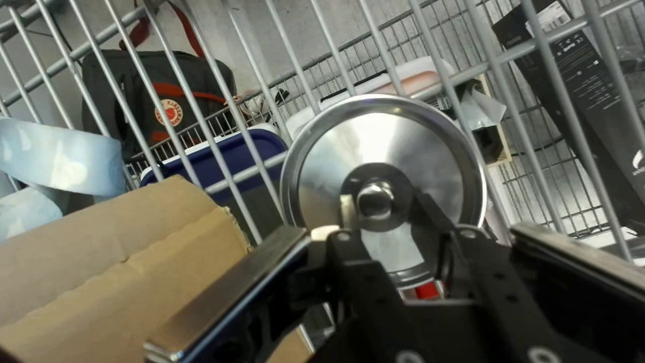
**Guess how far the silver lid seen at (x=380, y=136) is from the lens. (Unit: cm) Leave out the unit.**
17.6

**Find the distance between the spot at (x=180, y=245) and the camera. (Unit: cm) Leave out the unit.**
18.8

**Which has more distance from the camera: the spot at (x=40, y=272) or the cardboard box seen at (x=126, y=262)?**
cardboard box seen at (x=126, y=262)

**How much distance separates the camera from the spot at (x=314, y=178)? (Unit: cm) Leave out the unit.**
18.4

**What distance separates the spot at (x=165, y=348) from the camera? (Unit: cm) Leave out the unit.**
8.2

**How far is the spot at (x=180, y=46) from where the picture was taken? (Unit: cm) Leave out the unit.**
94.8

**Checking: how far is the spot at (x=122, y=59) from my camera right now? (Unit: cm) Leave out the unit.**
87.3

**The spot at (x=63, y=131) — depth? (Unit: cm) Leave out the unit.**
19.8

